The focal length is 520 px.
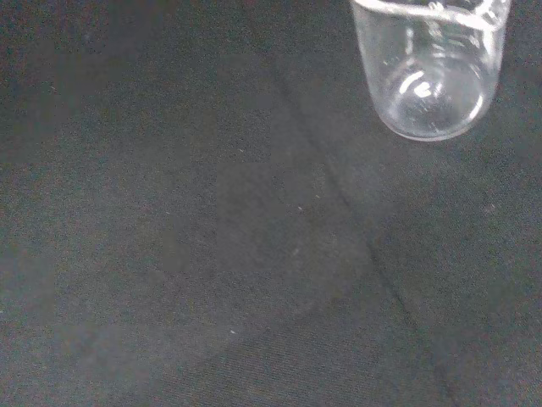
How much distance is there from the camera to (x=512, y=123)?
21.1 centimetres

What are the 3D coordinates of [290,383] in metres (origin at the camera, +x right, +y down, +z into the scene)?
(0.006, 0.067, 0.193)

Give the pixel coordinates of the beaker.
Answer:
(429, 68)

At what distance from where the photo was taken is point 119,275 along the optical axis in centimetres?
23.4

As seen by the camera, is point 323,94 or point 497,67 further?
point 323,94

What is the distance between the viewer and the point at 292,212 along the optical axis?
8.77 inches

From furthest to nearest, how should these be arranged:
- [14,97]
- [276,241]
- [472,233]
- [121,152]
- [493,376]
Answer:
[14,97], [121,152], [276,241], [472,233], [493,376]

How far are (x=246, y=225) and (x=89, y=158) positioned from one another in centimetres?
9.9

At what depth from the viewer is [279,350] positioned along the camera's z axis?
0.654ft

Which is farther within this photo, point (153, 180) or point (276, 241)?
point (153, 180)

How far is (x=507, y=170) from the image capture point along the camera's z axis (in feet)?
0.67

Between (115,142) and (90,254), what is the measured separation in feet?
0.20

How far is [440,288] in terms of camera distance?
0.19m

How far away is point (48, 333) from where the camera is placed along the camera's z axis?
9.15 inches

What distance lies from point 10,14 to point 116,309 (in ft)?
0.75

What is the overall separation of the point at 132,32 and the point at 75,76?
0.135ft

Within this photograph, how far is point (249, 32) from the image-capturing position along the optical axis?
274 mm

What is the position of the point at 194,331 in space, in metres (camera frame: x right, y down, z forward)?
(-0.032, 0.052, 0.213)
